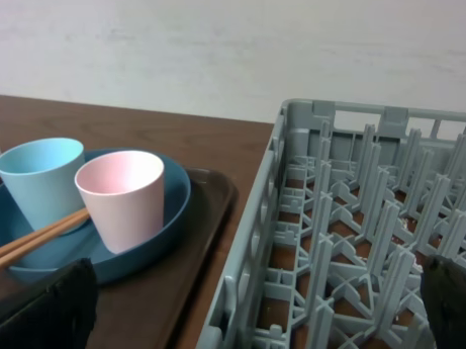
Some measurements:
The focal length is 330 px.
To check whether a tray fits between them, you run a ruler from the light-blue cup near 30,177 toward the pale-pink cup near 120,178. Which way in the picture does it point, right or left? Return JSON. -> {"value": "right"}
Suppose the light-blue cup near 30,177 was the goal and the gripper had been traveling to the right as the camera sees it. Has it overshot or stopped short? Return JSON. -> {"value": "overshot"}
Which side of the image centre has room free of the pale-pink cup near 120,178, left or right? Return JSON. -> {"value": "right"}
